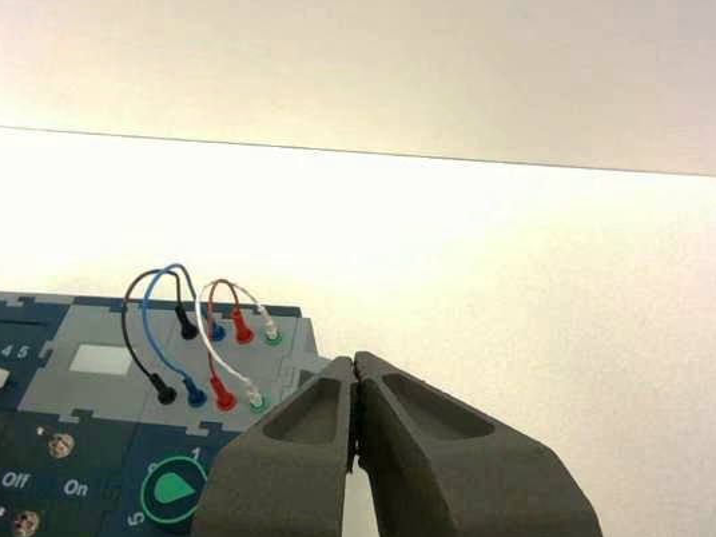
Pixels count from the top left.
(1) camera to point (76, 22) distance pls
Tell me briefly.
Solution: I'd say 0.664 m.
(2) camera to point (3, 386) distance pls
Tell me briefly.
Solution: I'd say 0.420 m.
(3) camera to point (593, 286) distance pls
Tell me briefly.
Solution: I'd say 0.549 m.
